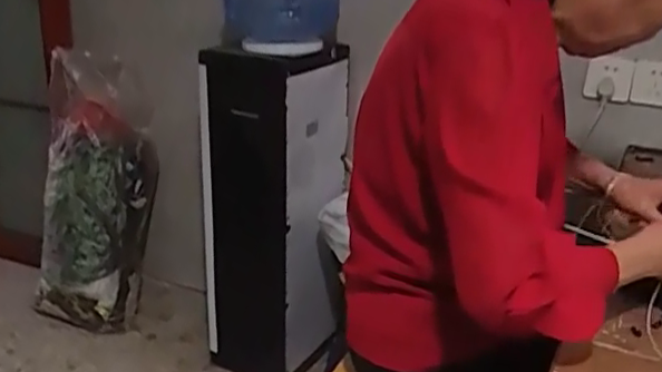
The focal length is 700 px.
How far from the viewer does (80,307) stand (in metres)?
1.764

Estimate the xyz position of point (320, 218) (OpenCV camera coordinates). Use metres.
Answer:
(-0.022, 0.069, 1.461)

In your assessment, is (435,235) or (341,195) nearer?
(435,235)

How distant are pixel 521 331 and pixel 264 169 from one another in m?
0.740

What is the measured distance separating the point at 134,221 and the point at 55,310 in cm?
34.1

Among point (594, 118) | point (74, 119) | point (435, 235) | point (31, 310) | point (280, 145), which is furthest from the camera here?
point (31, 310)

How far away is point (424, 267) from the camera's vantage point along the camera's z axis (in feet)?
2.675

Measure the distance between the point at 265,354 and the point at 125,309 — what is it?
498 millimetres

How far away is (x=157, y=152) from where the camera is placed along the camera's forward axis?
170.8 cm

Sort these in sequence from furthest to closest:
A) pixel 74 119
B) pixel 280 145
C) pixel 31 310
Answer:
pixel 31 310 → pixel 74 119 → pixel 280 145

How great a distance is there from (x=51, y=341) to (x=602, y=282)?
153.8cm

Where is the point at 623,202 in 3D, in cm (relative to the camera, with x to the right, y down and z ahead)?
(42.6, 2.4, 101.4)

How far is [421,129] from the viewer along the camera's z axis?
2.361 feet

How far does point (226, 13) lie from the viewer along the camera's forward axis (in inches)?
52.58

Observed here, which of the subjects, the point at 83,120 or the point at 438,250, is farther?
the point at 83,120

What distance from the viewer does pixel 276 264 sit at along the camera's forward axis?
4.596ft

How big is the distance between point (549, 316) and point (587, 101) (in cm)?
89.7

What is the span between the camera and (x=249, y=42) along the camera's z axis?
1.335 meters

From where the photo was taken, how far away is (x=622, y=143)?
1.525 m

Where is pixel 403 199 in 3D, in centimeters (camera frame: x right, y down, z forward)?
(8.2, 1.6, 78.0)

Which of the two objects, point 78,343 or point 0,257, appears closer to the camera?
point 78,343

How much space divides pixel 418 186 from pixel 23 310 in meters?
1.531

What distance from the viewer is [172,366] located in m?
1.707
